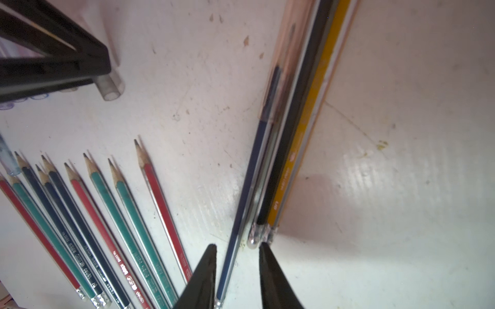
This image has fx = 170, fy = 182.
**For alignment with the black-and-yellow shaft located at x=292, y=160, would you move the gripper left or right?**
I'm going with right.

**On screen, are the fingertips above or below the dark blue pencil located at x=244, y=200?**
In the frame, the fingertips are below the dark blue pencil located at x=244, y=200.

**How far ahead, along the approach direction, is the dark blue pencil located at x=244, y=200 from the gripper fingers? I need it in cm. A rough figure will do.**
About 2 centimetres.

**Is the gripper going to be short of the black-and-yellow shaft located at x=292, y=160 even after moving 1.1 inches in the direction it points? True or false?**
false

